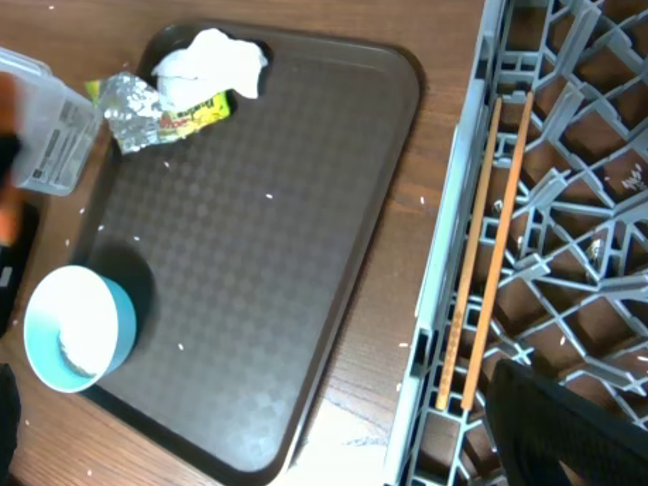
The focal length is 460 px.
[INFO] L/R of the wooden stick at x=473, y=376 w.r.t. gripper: right
